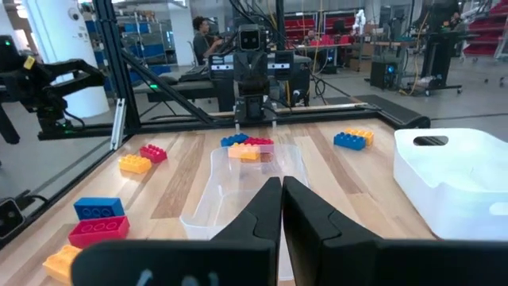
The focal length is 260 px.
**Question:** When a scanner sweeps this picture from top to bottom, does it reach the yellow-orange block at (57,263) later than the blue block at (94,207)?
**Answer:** yes

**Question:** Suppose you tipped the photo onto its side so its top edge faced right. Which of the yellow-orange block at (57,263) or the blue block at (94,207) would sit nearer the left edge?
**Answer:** the yellow-orange block

